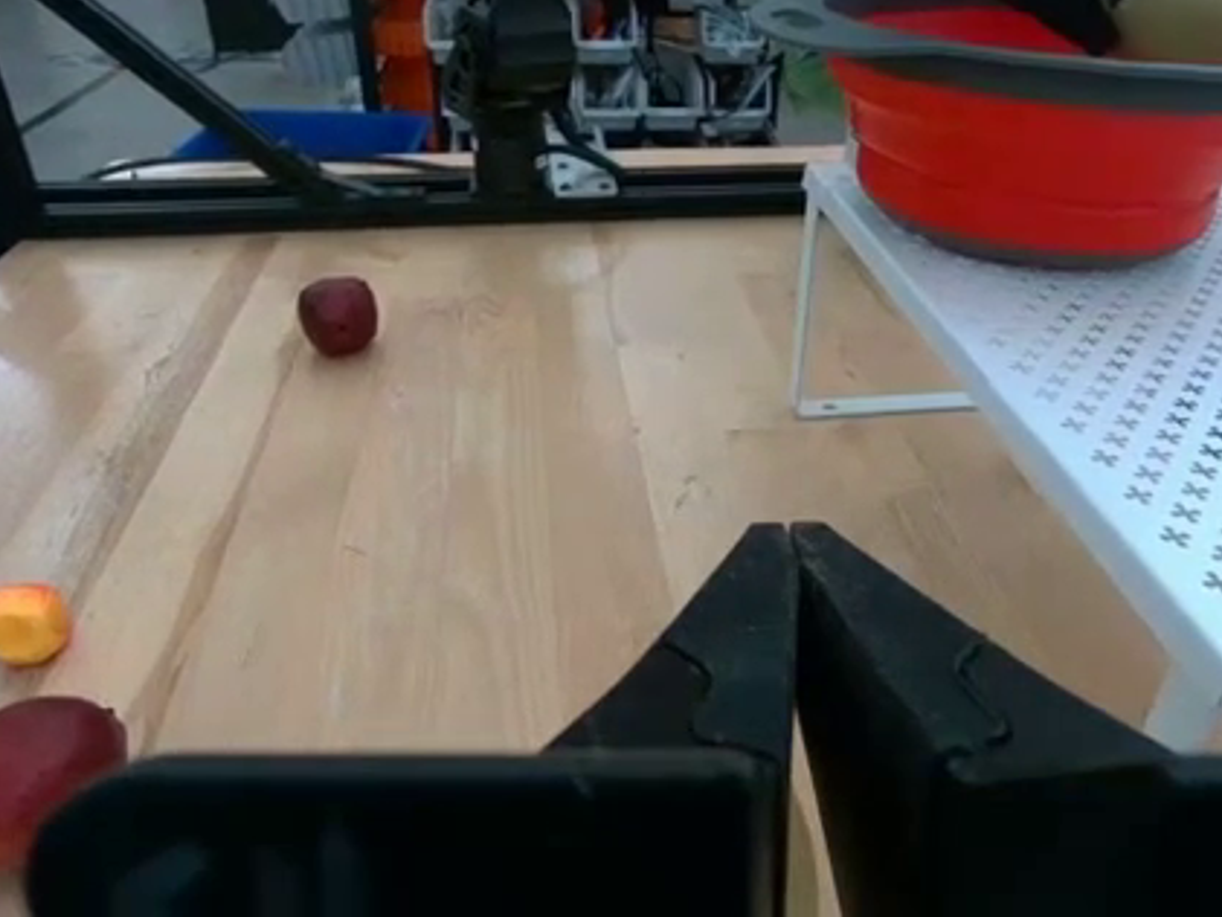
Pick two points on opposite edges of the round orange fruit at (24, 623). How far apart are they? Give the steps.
Real size ≈ 2.9 cm
Endpoints: (24, 584), (24, 665)
Size in the image = 665 − 584 = 81 px
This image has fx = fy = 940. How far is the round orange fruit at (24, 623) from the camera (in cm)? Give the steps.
Distance = focal length × real size ÷ size in the image = 940 × 2.9 ÷ 81 = 33.7 cm
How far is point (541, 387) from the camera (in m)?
0.53
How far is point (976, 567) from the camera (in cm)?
41.1
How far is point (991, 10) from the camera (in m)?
0.42
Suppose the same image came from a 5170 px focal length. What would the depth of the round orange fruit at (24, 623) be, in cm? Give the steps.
Distance = focal length × real size ÷ size in the image = 5170 × 2.9 ÷ 81 = 185.1 cm
